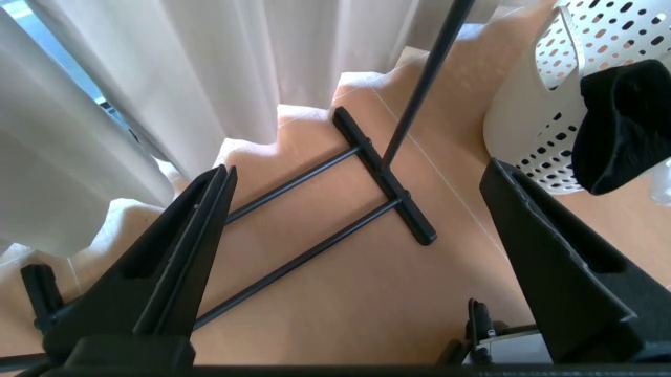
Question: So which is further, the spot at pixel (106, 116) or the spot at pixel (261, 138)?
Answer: the spot at pixel (261, 138)

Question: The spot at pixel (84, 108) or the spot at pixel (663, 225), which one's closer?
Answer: the spot at pixel (84, 108)

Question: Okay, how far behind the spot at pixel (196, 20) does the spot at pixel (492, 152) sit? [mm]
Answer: around 379 millimeters

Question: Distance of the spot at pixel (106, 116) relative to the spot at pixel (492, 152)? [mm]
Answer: around 830 millimeters

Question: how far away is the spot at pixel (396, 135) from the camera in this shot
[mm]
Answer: around 671 millimeters

